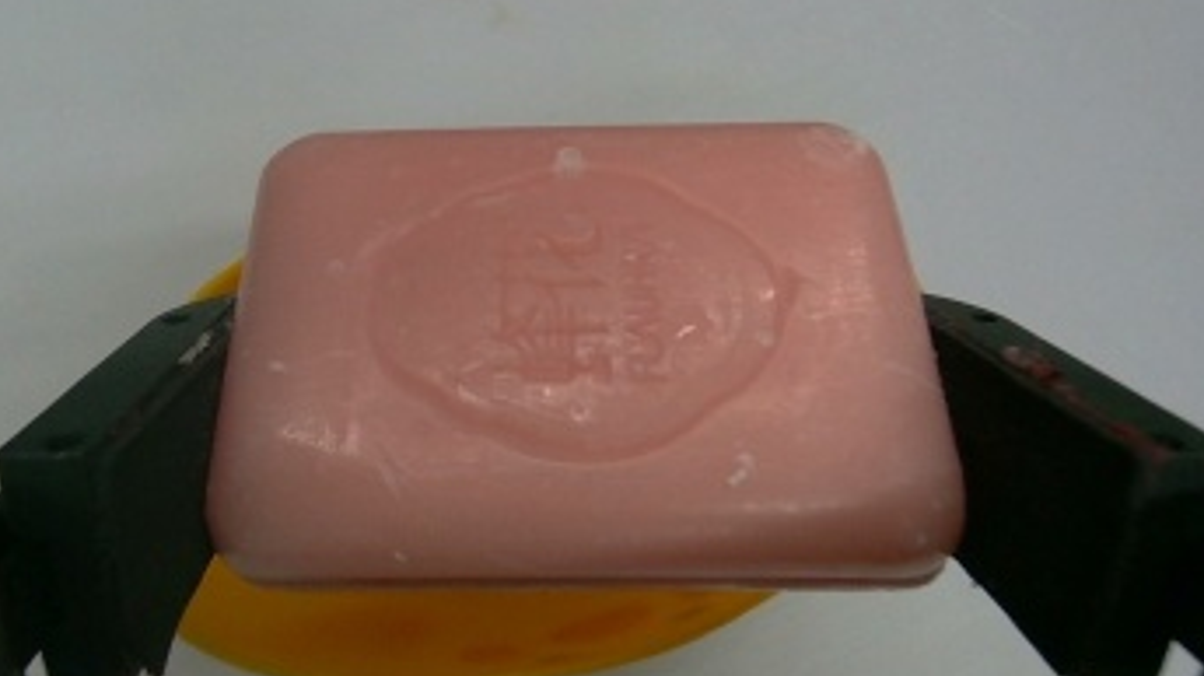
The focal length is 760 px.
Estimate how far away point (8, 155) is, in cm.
17.5
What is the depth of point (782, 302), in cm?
7.6
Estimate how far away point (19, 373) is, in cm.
15.8
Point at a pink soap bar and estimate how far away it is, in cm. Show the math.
Pixel: (582, 369)
Opposite edges: (232, 355), (932, 355)
Size in the image = 932 − 232 = 700 px
Physical size ≈ 7.0 cm
Depth = focal length × physical size / size in the image = 760 × 7.0 / 700 = 7.6 cm
